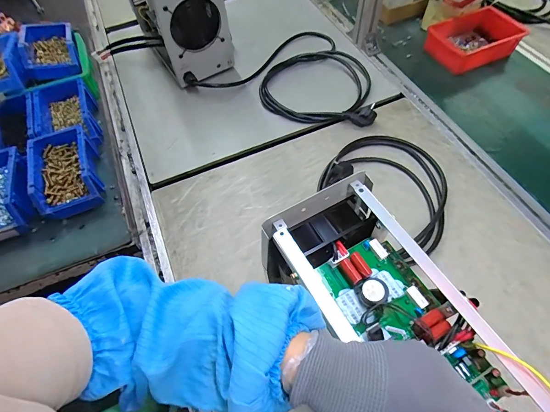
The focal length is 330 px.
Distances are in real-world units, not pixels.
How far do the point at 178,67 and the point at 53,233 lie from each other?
1.471 ft

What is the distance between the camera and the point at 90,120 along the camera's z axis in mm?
679

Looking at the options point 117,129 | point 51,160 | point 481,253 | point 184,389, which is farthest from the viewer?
point 117,129

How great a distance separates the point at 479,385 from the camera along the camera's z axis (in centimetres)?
29.4

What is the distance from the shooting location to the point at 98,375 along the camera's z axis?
242 millimetres

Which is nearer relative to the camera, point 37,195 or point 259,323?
point 259,323

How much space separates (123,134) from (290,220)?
56.7 centimetres

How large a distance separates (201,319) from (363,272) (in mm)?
168

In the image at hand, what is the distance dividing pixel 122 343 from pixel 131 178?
486 millimetres

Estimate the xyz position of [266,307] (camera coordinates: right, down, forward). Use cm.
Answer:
(-0.6, 6.9, 22.4)

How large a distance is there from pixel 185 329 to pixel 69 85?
714 mm

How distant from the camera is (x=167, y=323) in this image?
9.85 inches

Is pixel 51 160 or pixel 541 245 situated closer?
pixel 541 245

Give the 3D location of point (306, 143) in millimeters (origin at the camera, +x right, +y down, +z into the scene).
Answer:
(67, -134, 702)

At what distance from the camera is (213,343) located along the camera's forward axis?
24.0 cm

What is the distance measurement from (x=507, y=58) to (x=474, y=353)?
2.596ft

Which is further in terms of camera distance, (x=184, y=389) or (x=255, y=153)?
(x=255, y=153)

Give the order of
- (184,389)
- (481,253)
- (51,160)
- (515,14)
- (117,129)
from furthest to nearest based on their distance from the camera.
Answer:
(515,14) → (117,129) → (51,160) → (481,253) → (184,389)

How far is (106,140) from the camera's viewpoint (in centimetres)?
71.6

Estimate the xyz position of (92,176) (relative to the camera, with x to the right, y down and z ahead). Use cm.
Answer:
(-32.7, -5.2, 58.7)

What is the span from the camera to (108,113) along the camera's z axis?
2.524 feet

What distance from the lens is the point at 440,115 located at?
2.365ft

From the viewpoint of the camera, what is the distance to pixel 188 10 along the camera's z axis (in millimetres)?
664
